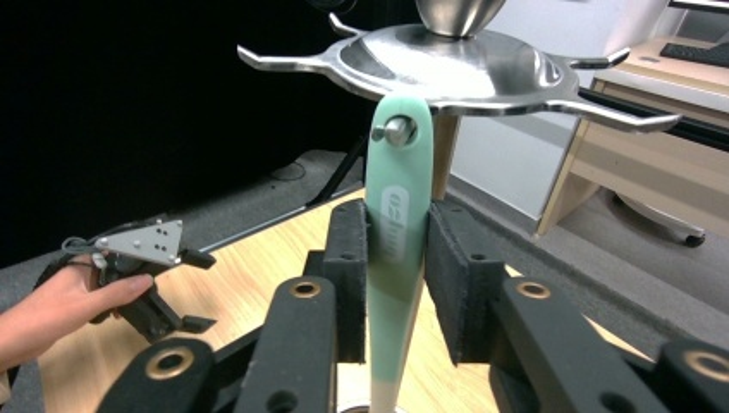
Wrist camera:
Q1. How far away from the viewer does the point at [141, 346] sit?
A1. 456 mm.

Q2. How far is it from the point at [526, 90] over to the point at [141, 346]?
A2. 516 mm.

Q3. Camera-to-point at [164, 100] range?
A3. 1282 mm.

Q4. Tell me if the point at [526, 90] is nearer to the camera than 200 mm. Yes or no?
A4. Yes.

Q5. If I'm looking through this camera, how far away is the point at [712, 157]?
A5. 1070 mm.

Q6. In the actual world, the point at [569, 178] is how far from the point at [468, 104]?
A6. 1552 mm.

